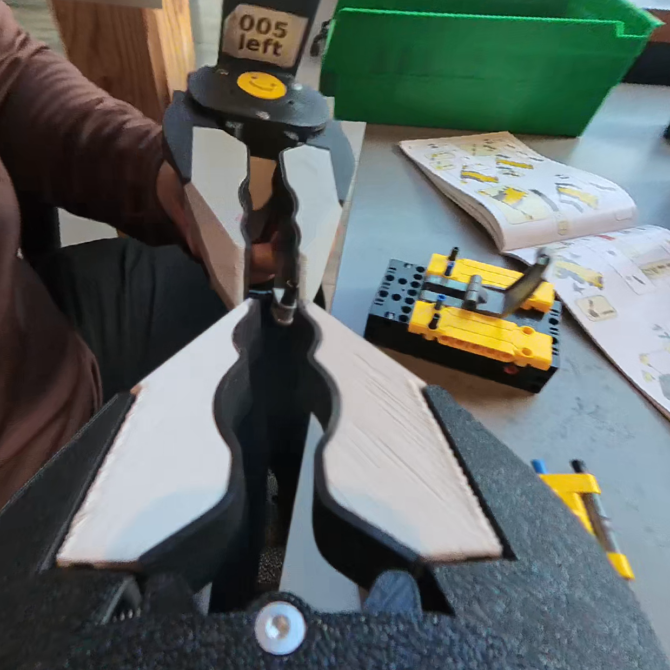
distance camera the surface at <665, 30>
60.0 cm

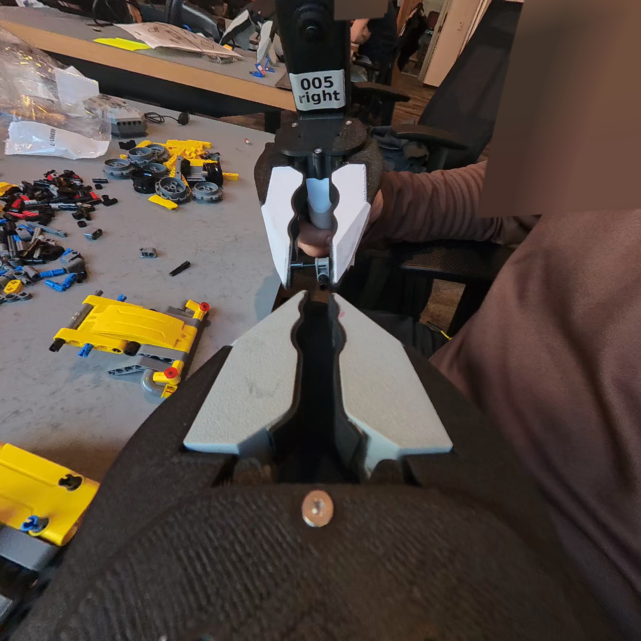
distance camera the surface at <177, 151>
42.8 cm

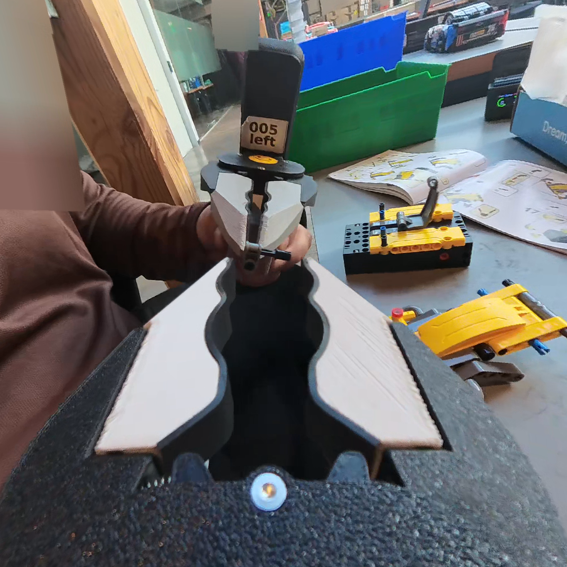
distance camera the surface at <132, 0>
398.4 cm

